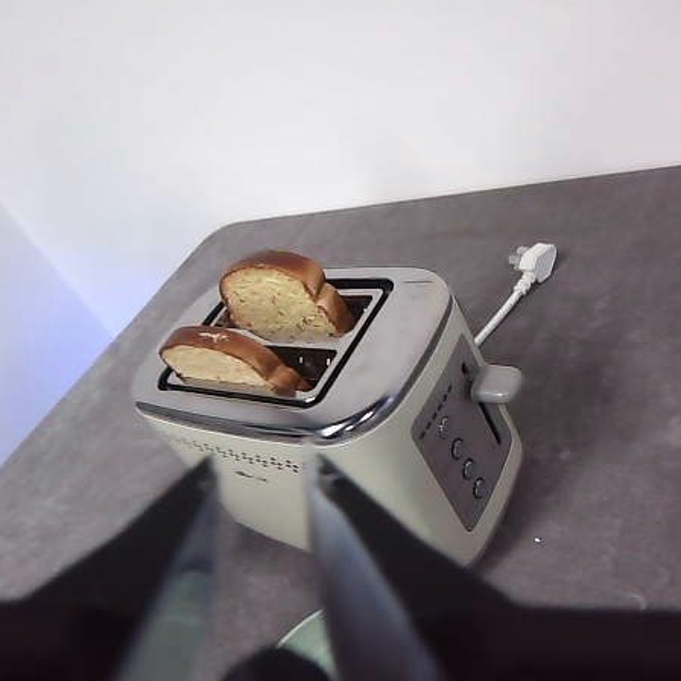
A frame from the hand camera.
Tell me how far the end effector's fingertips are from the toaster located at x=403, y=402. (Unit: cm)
27.4 cm.
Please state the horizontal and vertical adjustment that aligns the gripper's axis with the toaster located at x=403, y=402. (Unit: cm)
Right by 8.0 cm; down by 10.4 cm.
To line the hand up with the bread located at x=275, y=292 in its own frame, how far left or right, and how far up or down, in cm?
Right by 0.8 cm; down by 7.3 cm.
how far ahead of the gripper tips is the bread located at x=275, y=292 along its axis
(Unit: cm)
35.4 cm.
